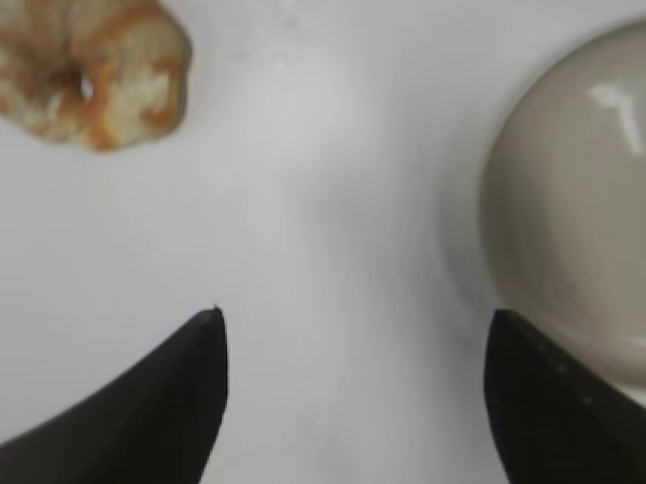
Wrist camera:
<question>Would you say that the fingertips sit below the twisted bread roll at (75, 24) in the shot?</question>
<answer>Yes.</answer>
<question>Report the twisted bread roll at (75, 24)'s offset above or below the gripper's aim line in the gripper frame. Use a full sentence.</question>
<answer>The up/down offset of the twisted bread roll at (75, 24) from the tool axis, in the gripper frame, is 63 mm up.</answer>
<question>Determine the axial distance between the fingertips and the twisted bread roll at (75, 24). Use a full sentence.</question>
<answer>Only counting the approach direction, the twisted bread roll at (75, 24) is forward of the fingertip plane by 178 mm.</answer>
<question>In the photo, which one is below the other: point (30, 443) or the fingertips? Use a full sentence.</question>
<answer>In the photo, point (30, 443) is below the fingertips.</answer>
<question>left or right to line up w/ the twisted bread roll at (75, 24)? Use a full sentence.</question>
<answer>The twisted bread roll at (75, 24) is positioned to the gripper's left.</answer>
